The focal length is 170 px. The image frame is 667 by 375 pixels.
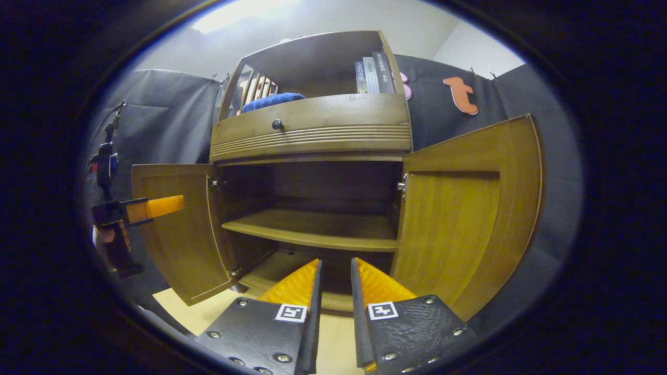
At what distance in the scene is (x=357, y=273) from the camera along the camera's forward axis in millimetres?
112

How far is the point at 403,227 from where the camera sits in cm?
27.2

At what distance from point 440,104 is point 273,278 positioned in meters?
1.104

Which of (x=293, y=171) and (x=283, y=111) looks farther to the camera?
(x=293, y=171)

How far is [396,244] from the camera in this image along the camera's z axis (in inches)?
13.25

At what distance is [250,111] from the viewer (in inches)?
12.94

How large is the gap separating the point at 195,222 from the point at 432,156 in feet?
1.722

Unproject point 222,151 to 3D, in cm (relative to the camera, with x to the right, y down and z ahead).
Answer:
(-29.7, -12.0, 35.8)

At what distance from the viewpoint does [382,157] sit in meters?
0.292

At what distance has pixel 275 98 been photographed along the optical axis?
0.338 meters

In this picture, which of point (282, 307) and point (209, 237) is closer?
point (282, 307)

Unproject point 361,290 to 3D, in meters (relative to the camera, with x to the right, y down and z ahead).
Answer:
(0.017, 0.072, 0.089)

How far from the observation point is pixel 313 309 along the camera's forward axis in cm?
6.9

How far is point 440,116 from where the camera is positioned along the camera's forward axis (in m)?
0.591

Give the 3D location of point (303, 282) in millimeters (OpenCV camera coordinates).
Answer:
(-22, 73, 101)

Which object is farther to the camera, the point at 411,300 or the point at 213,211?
the point at 213,211

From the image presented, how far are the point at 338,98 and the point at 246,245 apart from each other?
591mm

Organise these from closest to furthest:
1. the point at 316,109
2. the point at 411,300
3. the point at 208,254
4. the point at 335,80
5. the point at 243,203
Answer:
the point at 411,300
the point at 316,109
the point at 208,254
the point at 243,203
the point at 335,80

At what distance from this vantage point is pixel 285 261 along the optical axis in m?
0.622

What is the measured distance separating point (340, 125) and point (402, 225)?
23.9 cm

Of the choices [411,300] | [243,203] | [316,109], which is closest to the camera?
[411,300]

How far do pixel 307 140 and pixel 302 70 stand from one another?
56.8cm

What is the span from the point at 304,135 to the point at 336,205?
1.252 ft
